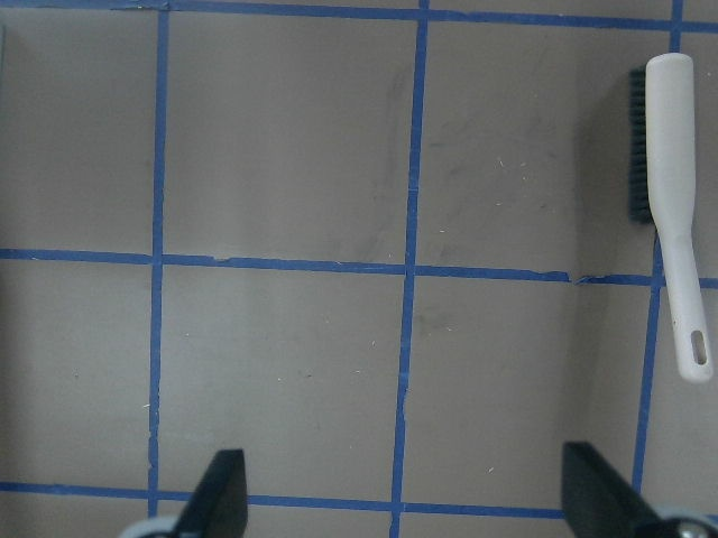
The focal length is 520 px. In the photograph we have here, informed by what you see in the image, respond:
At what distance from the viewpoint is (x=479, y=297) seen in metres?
0.502

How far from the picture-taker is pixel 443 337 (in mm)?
506

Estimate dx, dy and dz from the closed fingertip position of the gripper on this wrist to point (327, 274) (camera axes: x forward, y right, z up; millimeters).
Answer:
(342, -44, 55)

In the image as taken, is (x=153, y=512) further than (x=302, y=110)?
Yes

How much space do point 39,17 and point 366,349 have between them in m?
0.440

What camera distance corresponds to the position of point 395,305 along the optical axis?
504mm

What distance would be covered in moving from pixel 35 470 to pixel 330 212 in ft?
1.296

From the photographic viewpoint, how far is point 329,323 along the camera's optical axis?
0.506 m

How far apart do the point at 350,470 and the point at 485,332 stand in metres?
0.191

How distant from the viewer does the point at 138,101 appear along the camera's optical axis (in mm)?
490

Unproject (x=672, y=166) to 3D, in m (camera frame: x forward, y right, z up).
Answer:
(0.442, 0.265, 0.089)

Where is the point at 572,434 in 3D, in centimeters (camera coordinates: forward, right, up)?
(51.2, 20.9, -16.1)

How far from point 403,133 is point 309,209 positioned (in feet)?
0.373

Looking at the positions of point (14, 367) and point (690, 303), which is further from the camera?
point (14, 367)

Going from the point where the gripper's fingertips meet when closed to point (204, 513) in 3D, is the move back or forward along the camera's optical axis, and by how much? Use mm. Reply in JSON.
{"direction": "back", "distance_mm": 47}

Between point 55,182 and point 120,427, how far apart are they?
0.248 meters

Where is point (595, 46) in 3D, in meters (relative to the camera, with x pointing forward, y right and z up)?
(0.481, 0.217, 0.208)

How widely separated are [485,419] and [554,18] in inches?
15.17

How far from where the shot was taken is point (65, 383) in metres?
0.514

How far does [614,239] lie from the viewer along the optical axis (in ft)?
1.625

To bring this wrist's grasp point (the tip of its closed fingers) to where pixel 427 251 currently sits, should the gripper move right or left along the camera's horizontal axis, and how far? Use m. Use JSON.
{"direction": "right", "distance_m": 0.052}

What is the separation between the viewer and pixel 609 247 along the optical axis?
496 millimetres

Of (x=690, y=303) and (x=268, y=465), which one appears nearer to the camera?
(x=690, y=303)

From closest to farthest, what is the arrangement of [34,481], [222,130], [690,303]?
[690,303] < [222,130] < [34,481]

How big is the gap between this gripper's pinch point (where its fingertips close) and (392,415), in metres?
0.363

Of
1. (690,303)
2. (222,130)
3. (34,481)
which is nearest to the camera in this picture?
(690,303)

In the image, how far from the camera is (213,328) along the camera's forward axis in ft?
1.665
